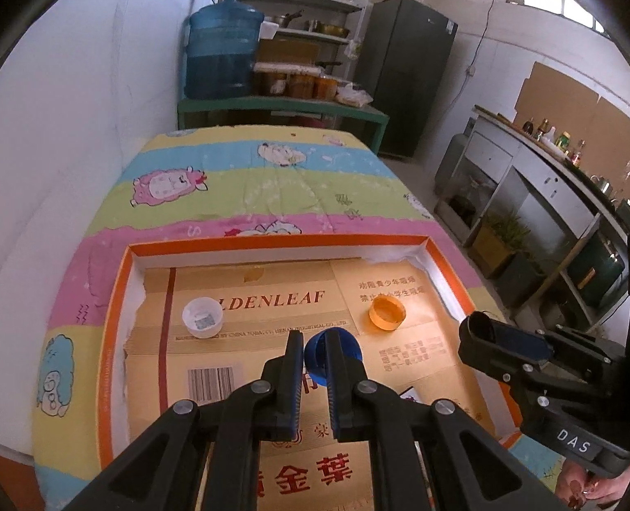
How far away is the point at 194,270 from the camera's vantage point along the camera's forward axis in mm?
206

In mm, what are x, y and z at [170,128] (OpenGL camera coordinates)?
(-449, 406, -620)

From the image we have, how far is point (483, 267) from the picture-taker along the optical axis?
1.127 metres

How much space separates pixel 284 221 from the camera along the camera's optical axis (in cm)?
28.1

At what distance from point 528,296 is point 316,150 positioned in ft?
3.874

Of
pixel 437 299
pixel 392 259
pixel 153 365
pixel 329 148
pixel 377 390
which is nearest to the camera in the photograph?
pixel 377 390

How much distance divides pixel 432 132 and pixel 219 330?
2.403m

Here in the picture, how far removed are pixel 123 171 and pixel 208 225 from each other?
0.261m

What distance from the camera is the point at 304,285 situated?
0.218 meters

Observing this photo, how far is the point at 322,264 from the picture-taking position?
0.786 ft

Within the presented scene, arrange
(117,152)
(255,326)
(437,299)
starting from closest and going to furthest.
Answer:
(255,326), (437,299), (117,152)

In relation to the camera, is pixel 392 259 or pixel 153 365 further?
pixel 392 259

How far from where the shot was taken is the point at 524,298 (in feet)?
2.957

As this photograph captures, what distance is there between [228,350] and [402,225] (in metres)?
0.266

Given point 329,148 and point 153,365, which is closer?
point 153,365

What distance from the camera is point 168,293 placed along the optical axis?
18.4 cm

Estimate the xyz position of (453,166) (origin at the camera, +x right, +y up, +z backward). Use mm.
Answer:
(904, 604, -1404)

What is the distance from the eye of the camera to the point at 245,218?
0.273m

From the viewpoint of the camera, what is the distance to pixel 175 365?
0.141 meters

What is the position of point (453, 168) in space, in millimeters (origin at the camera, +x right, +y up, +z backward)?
(898, 586, -1404)

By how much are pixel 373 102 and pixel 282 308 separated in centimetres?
197.3

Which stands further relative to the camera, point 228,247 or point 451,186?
point 451,186

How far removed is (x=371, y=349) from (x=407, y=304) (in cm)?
6.5
